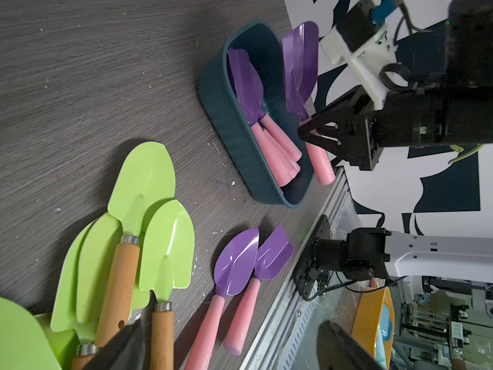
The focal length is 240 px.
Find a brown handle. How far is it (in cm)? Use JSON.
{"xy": [115, 314], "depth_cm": 19.1}
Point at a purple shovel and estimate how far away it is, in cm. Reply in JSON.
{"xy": [235, 262], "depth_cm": 34.0}
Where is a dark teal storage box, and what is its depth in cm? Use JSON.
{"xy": [254, 39], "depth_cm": 34.4}
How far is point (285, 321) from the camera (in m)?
0.440
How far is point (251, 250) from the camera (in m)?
0.360
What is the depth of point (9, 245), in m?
0.176
